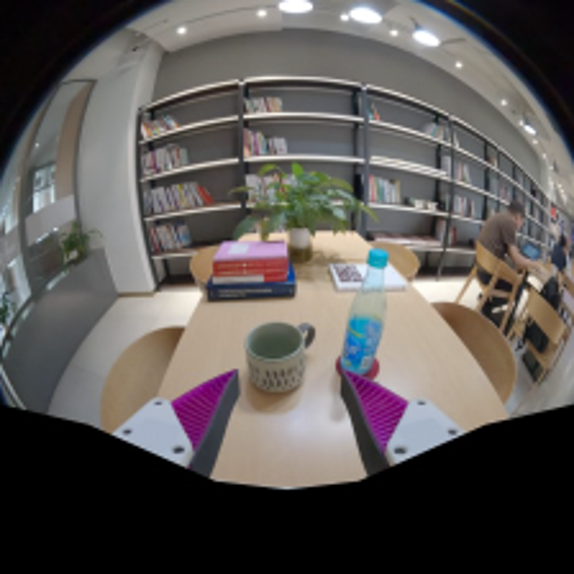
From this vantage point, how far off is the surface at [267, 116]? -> About 1454 mm.
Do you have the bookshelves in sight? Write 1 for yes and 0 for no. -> 1
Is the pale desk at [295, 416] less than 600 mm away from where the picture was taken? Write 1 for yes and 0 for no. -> 1
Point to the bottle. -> [365, 326]
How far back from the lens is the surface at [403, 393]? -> About 332 mm.
